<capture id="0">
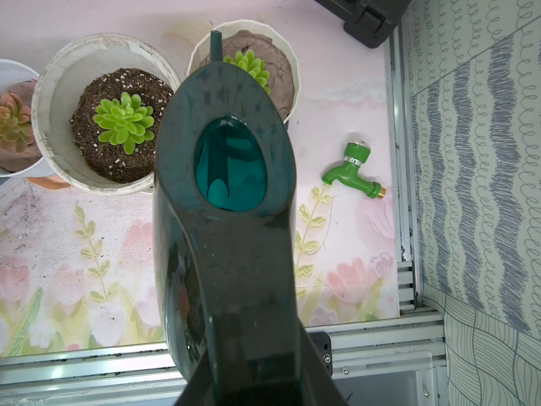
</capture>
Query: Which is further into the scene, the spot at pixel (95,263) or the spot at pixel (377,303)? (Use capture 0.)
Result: The spot at pixel (377,303)
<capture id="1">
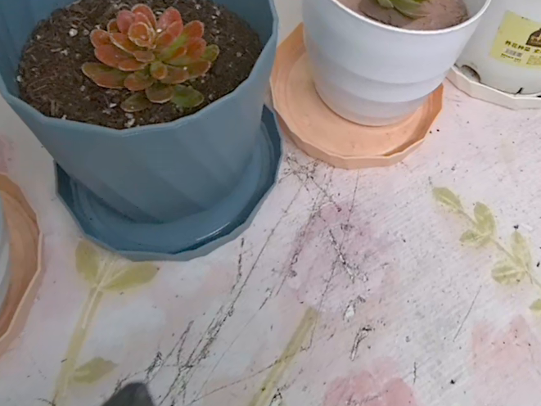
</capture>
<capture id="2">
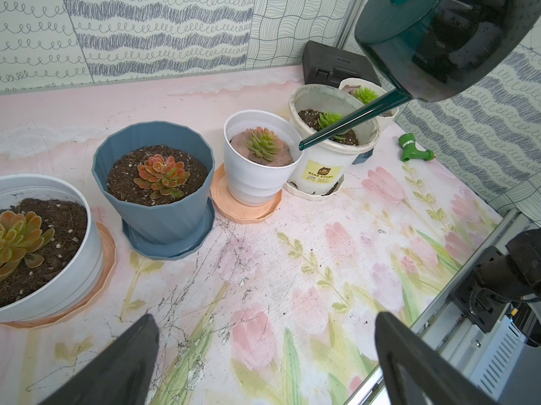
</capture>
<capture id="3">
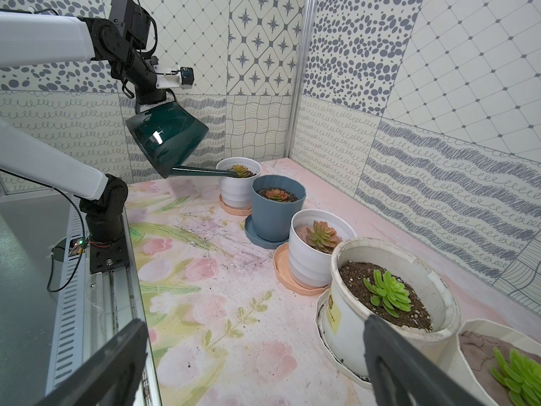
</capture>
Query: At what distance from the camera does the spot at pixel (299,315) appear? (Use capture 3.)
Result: About 44.1cm
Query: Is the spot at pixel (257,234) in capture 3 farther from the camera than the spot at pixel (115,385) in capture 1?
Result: Yes
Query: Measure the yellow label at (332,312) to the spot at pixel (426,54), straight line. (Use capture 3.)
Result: About 65.0cm
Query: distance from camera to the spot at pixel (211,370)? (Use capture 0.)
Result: About 6.2cm
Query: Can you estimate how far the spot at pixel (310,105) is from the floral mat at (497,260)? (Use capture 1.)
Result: About 17.2cm
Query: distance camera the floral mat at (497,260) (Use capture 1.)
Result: About 37.2cm
